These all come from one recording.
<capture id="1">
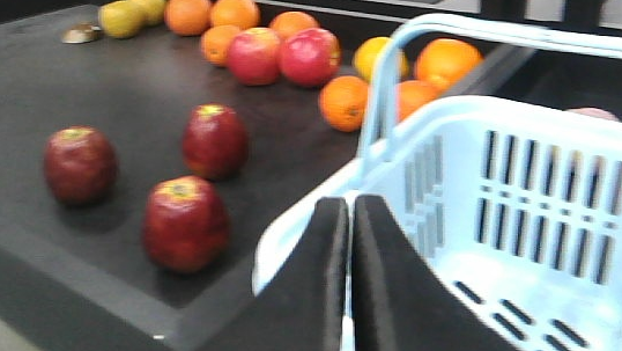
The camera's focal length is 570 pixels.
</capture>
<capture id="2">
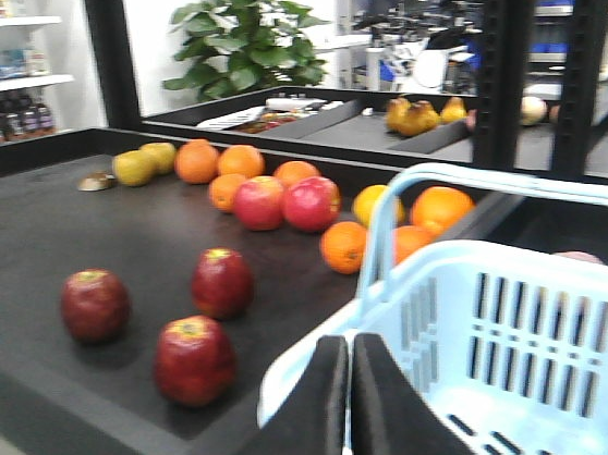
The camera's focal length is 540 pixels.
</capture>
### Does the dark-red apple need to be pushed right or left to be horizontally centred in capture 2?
Right

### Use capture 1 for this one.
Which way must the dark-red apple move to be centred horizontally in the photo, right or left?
Right

